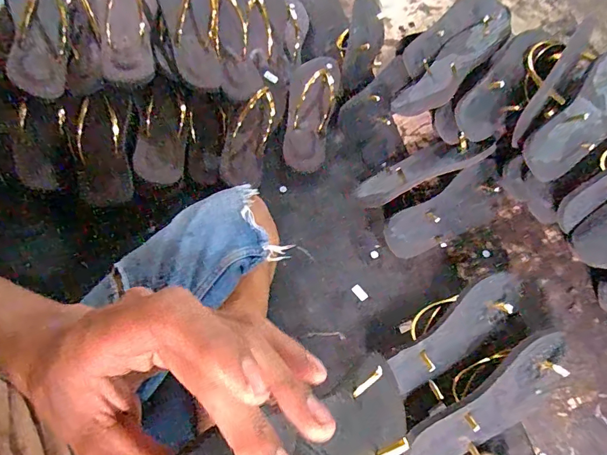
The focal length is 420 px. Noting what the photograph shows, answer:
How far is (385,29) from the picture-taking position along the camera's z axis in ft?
2.962

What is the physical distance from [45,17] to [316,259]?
1.795 feet

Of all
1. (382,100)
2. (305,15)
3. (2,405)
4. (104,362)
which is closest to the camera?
(104,362)

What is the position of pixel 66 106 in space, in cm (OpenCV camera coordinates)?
(-36.3, -18.6, 66.2)

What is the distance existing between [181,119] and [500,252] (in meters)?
0.570

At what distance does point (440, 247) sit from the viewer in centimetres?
63.8

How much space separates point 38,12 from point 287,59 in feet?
1.287

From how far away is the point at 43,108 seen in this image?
654 millimetres

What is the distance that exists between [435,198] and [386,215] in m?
0.081

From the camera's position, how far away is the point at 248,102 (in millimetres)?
707

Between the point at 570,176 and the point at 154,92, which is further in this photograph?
the point at 154,92

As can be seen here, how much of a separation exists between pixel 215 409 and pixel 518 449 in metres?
0.507

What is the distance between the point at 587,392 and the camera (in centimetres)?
54.8

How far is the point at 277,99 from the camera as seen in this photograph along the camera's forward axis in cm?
74.1

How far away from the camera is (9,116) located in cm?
65.2

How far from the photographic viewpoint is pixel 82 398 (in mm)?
181

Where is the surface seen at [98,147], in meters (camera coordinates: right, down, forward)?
(-0.334, -0.130, 0.700)

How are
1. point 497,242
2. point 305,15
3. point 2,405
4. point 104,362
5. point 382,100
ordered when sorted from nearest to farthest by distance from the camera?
1. point 104,362
2. point 2,405
3. point 497,242
4. point 382,100
5. point 305,15

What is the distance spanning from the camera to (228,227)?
1.683 feet

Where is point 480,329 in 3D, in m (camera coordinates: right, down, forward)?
(0.239, 0.138, 0.546)

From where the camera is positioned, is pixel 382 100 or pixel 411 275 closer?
pixel 411 275

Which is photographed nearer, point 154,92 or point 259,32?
point 154,92

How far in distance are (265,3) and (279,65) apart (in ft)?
0.415
